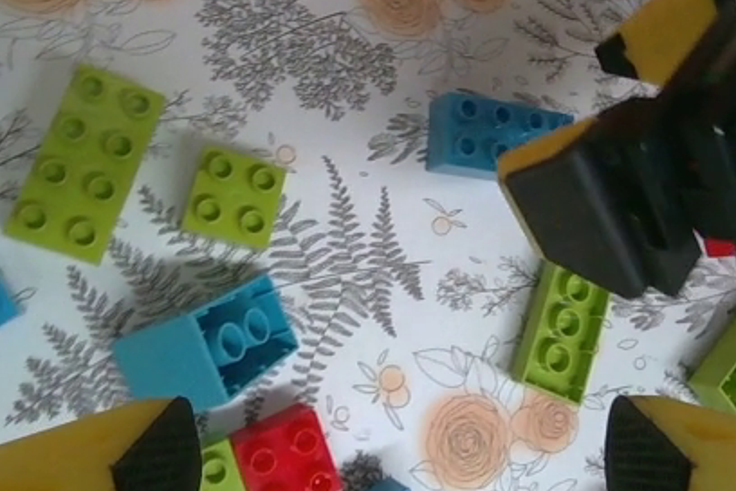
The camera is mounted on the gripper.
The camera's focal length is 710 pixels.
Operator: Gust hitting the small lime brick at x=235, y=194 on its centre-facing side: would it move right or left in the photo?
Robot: left
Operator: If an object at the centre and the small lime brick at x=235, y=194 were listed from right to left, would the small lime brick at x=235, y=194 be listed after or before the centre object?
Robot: after
